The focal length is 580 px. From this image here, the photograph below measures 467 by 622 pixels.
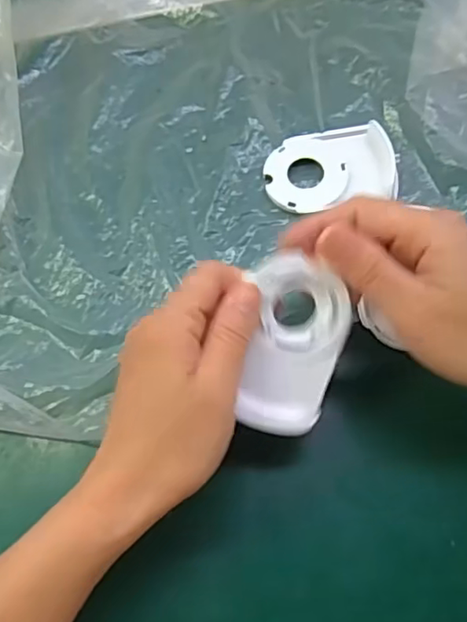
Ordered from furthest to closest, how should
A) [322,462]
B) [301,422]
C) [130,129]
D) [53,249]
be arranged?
[130,129] > [53,249] > [322,462] > [301,422]

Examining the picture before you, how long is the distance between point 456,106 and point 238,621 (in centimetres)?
33.2

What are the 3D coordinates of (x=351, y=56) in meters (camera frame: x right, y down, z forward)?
(0.082, -0.178, 0.423)

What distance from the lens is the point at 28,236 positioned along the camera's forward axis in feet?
1.234

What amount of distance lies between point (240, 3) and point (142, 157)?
0.148 m

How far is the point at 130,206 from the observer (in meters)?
0.380

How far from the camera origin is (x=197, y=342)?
263mm

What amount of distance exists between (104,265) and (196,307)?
118mm

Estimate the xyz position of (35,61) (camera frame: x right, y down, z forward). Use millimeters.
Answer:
(-142, -179, 420)

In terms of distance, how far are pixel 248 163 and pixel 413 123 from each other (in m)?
0.111

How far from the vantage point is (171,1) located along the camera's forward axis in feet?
1.471

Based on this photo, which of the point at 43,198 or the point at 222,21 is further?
the point at 222,21

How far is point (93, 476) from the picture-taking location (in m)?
0.252

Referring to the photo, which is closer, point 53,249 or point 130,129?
point 53,249

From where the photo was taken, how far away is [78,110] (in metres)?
0.409

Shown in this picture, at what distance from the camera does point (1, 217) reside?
36.0 centimetres

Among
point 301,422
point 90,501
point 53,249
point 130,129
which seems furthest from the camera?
point 130,129

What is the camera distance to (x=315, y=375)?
287 mm

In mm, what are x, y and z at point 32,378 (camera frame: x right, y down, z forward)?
(-116, 39, 329)

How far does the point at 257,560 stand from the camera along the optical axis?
0.976 ft

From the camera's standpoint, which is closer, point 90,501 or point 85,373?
point 90,501

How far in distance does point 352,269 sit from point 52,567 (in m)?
0.182

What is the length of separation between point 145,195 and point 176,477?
0.203 metres
